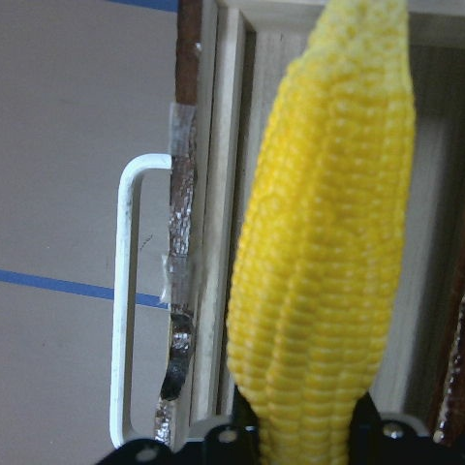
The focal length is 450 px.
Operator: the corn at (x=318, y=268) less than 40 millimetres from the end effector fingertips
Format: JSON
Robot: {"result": false}
